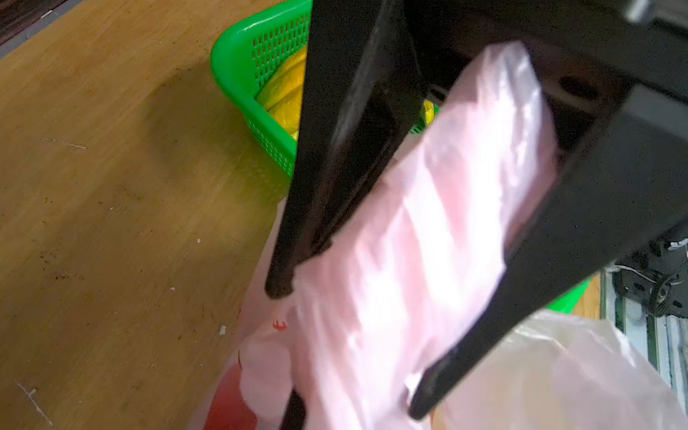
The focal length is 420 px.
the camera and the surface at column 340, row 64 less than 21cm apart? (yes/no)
Yes

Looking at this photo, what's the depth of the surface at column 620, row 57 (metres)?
0.074m

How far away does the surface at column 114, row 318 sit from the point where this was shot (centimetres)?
34.6cm

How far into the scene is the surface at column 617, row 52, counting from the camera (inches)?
2.9in

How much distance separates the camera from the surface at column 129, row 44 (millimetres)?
492mm

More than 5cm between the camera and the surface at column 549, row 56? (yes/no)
Yes

